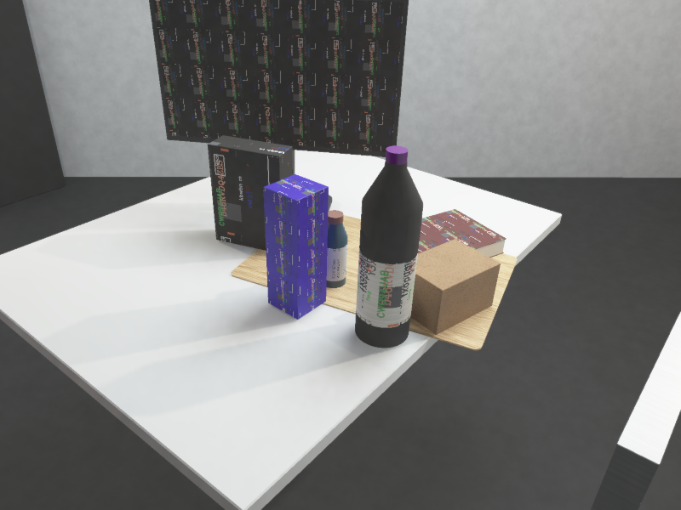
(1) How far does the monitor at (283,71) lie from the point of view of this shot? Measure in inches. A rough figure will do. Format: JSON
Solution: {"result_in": 45}
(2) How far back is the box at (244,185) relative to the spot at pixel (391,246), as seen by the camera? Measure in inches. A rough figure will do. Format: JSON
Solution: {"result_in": 11}
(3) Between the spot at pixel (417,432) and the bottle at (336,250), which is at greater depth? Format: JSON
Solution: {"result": "spot at pixel (417,432)"}
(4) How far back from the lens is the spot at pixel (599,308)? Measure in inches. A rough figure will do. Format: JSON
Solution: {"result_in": 97}
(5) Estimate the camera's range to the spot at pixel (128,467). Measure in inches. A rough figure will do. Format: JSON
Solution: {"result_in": 67}
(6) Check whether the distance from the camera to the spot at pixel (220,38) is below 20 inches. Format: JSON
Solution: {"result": false}
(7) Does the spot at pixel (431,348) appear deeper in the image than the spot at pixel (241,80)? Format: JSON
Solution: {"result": true}
